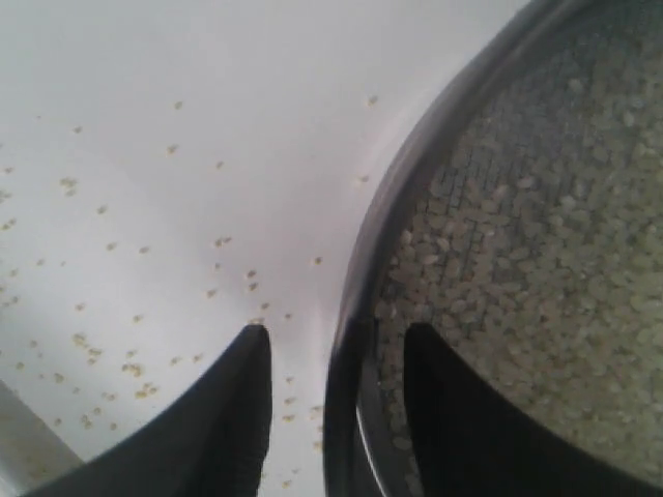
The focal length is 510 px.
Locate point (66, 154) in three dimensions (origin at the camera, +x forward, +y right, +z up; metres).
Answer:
(0.128, -0.065, 0.017)

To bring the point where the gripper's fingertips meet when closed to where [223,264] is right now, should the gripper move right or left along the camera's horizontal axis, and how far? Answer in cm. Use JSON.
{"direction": "left", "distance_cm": 3.0}

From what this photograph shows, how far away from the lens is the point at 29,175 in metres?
0.128

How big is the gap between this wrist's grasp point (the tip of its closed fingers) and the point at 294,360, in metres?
0.024

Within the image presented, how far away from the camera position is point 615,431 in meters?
0.136

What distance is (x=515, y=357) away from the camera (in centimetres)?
13.4

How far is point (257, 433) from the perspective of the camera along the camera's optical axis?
0.101m

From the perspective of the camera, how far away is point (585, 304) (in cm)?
13.1

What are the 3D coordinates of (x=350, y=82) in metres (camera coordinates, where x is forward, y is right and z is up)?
(0.127, 0.005, 0.036)

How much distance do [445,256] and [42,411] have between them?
116 mm

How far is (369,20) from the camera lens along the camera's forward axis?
125 millimetres

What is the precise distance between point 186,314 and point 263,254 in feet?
0.085

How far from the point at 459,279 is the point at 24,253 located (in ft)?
0.365

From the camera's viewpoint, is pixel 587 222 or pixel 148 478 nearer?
pixel 148 478

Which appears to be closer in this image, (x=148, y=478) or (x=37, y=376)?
(x=148, y=478)

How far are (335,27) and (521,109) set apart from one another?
50 millimetres

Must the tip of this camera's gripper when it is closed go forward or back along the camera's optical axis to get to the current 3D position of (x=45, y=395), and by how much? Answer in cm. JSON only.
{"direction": "forward", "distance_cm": 1.9}

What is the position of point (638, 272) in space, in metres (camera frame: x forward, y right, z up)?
(0.131, 0.078, -0.012)

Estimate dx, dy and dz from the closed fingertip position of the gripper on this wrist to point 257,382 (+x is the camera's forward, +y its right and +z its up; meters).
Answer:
(-0.020, -0.016, 0.001)

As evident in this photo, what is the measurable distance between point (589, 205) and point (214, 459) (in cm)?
10.6

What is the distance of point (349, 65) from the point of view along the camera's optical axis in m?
0.126

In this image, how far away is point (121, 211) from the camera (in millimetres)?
130

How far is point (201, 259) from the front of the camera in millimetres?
133

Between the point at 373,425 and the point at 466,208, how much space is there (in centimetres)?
6.1
